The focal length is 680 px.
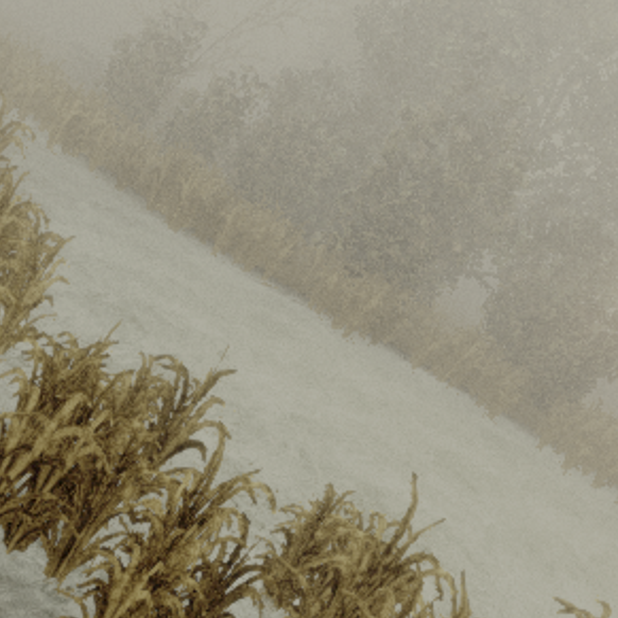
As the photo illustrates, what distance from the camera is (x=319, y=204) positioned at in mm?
29259

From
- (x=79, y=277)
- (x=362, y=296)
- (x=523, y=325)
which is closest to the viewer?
(x=79, y=277)

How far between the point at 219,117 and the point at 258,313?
1285cm

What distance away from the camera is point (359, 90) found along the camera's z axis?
3069 cm

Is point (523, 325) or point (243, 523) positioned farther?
point (523, 325)

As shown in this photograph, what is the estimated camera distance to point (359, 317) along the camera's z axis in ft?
63.9

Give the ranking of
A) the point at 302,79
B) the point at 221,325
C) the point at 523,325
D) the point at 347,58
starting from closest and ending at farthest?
1. the point at 221,325
2. the point at 523,325
3. the point at 302,79
4. the point at 347,58

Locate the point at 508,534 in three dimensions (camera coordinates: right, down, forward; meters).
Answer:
(3.47, 4.09, 12.82)

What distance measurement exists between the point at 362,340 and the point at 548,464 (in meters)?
6.19

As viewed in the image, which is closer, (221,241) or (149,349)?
(149,349)

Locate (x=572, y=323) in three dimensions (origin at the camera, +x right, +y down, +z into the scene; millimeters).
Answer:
(7897, 580, 23189)

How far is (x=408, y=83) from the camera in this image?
1054 inches

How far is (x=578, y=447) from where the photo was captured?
66.8 feet

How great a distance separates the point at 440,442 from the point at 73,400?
1257cm

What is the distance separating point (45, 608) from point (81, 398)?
5.30 ft

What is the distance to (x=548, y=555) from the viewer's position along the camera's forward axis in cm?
1308

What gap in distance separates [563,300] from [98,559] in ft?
76.8

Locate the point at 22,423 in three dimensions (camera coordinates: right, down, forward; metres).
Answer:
(-1.97, 0.78, 4.34)

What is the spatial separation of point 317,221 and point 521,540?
17.4 metres

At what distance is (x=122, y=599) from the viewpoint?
398 cm

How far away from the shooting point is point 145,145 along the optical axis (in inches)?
885

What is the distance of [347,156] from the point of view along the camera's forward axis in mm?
27630
